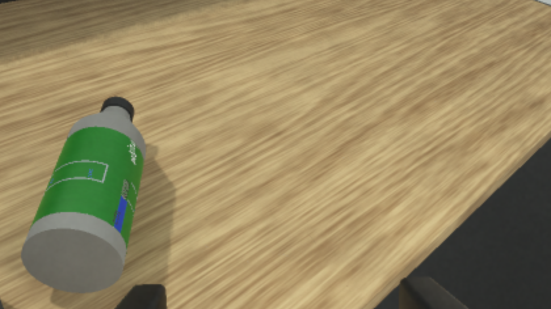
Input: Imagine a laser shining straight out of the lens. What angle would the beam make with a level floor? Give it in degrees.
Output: 36
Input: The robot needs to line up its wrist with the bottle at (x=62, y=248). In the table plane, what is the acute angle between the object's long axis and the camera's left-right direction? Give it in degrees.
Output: 86
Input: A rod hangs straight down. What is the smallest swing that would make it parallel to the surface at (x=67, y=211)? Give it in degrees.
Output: 85
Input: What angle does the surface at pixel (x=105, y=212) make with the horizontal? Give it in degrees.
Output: 37
